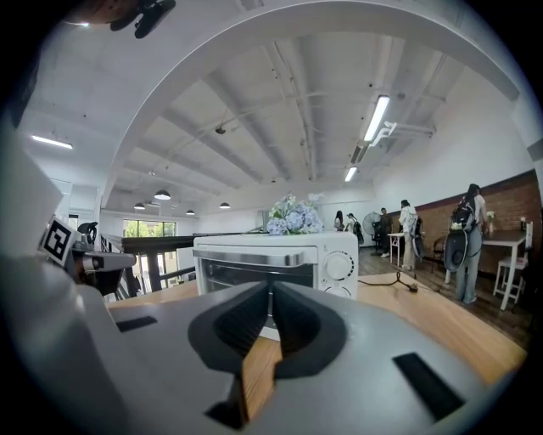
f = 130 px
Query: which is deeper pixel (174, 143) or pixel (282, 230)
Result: Pixel (174, 143).
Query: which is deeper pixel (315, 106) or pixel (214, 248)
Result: Pixel (315, 106).
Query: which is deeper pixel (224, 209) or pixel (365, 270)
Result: Pixel (224, 209).
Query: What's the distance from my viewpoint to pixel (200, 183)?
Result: ~6.03 m.
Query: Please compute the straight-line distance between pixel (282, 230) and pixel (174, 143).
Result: ~4.70 m.
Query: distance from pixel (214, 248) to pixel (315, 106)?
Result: ~3.18 m.
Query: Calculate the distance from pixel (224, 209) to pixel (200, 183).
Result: ~1.85 m.
